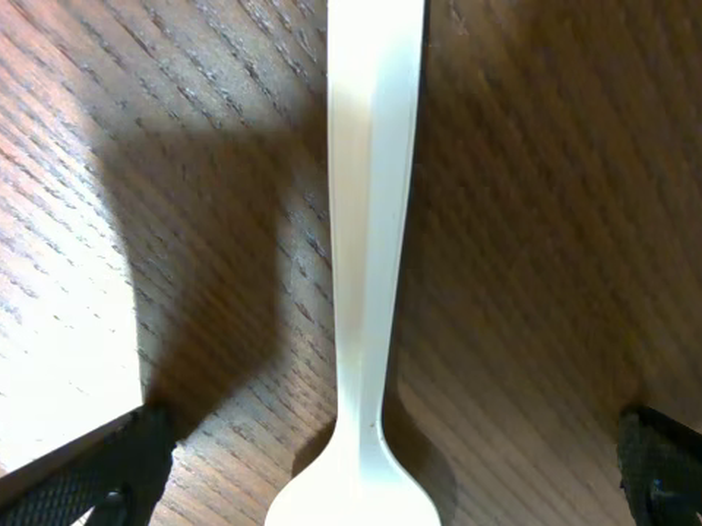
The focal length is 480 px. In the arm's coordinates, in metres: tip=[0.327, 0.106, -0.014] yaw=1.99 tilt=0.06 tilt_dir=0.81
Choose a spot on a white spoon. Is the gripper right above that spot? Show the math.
White spoon: pixel (353, 488)
Going straight down, the gripper lands at: (383, 431)
Gap right in the image ≈ -0.006 m
Gap up in the image ≈ -0.013 m
Image right, in the arm's axes = (cos(yaw), sin(yaw)) = (cos(1.99), sin(1.99)) = (-0.407, 0.913)
Image up, in the arm's axes = (-sin(yaw), cos(yaw)) = (-0.913, -0.407)
Move = gap right × image right + gap up × image up = -0.006 × (-0.407, 0.913) + (-0.013) × (-0.913, -0.407) = (0.014, 0.000) m
Goal = tip + move = (0.327, 0.106) + (0.014, 0.000) = (0.341, 0.106) m
Distance to move = √(0.014² + 0.000²) = 0.014 m
Lined up (within 0.02 m)? 0.014 < 0.02, so yes
